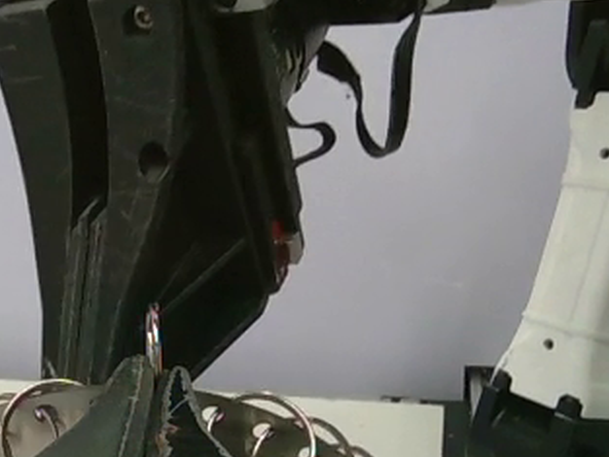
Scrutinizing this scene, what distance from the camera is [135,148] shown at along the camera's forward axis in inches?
7.35

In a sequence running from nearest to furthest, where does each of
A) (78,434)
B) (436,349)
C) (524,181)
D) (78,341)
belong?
(78,434) < (78,341) < (524,181) < (436,349)

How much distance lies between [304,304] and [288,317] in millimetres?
25

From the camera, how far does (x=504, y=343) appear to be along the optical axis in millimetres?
823

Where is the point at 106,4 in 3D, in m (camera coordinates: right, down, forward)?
(-0.048, -0.054, 0.186)

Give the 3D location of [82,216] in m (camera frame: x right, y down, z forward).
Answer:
(-0.057, -0.003, 0.193)

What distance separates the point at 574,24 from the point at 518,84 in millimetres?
258

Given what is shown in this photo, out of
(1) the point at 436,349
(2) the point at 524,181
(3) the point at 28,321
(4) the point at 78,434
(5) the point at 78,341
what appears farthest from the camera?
(3) the point at 28,321

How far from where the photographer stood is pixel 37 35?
19.0 cm

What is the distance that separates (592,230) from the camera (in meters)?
0.49

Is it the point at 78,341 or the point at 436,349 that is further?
the point at 436,349

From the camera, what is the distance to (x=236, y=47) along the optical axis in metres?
0.20

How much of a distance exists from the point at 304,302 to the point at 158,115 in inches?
26.37

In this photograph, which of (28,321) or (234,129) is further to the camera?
(28,321)

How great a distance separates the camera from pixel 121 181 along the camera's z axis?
186 millimetres

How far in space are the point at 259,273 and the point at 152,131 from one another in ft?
0.17

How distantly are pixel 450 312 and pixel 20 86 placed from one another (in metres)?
0.68

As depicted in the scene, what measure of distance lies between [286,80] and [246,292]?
0.07 m

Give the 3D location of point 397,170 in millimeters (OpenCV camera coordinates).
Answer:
(89, -56, 788)

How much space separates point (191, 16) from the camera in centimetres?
18.8

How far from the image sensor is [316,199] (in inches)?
31.90

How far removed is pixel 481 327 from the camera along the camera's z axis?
822mm

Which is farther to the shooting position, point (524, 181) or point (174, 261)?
point (524, 181)
